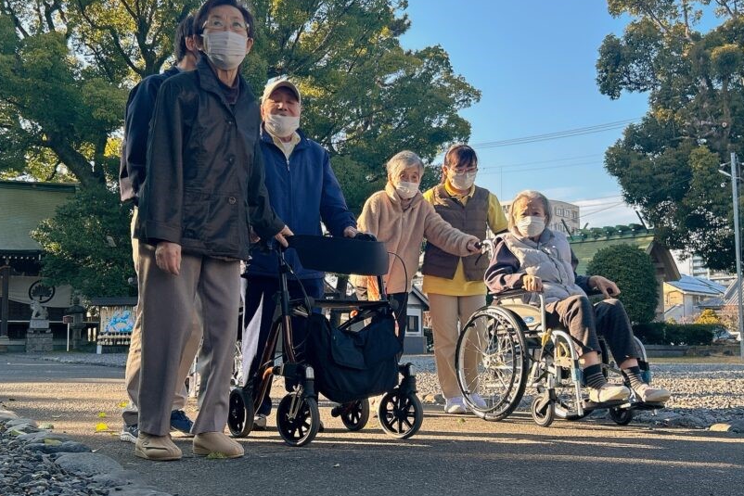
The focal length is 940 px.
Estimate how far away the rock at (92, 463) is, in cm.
332.8
